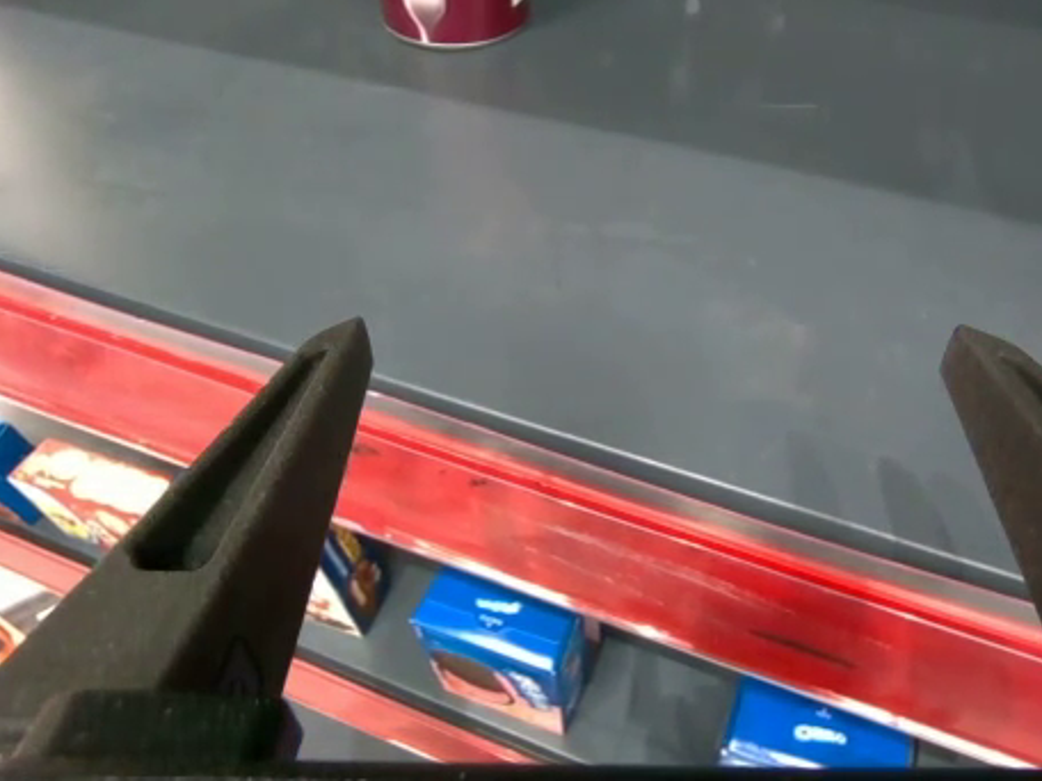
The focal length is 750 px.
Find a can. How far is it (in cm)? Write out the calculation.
Position in the image: (453, 1)
Edges: (380, 3), (528, 3)
Size in the image = 528 − 380 = 148 px
Real size ≈ 6.0 cm
Distance = focal length × real size ÷ size in the image = 750 × 6.0 ÷ 148 = 30.4 cm
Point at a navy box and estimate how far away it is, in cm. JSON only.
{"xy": [787, 731], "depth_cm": 38.6}
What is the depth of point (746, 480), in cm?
17.5
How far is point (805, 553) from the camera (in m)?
0.166
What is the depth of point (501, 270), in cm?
22.0
